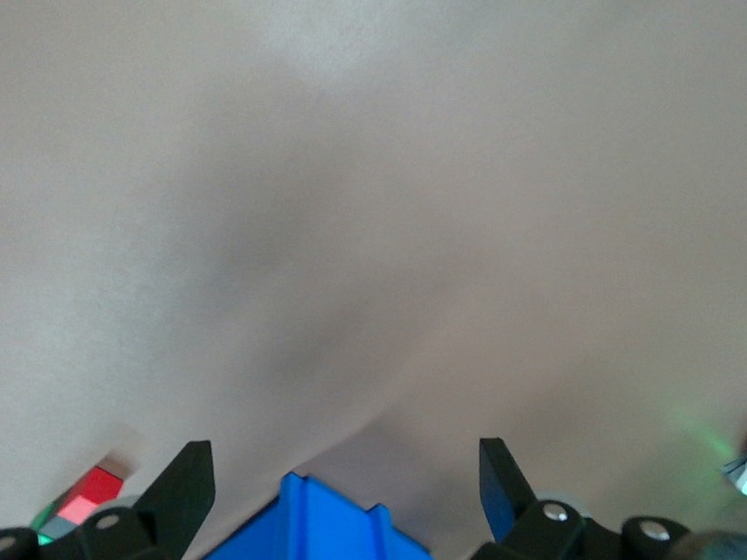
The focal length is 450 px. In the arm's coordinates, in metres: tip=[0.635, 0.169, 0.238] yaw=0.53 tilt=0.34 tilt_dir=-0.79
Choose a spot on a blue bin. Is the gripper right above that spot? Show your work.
Blue bin: at (312, 524)
Where the gripper would land: (333, 229)
Offset right in the picture ≈ -0.037 m
Offset up in the picture ≈ -0.280 m
Picture right, in the arm's axes = (cos(yaw), sin(yaw)) = (cos(0.53), sin(0.53)) = (0.863, 0.506)
Picture up, in the arm's axes = (-sin(yaw), cos(yaw)) = (-0.506, 0.863)
Move = offset right * picture right + offset up * picture up = -0.037 * (0.863, 0.506) + (-0.280) * (-0.506, 0.863) = (0.110, -0.260) m
New position = tip + move = (0.635, 0.169) + (0.110, -0.260) = (0.745, -0.091) m
Distance to move = sqrt(0.110^2 + (-0.260)^2) = 0.282 m
Lined up (within 0.02 m)? 0.282 >= 0.02, so no
